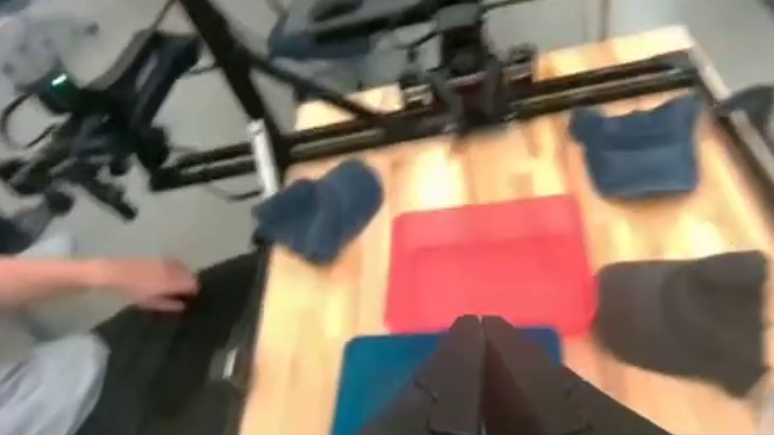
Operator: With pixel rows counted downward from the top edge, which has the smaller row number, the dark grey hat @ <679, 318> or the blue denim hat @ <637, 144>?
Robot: the blue denim hat
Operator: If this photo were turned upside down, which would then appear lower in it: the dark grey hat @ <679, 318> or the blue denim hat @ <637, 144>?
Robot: the blue denim hat
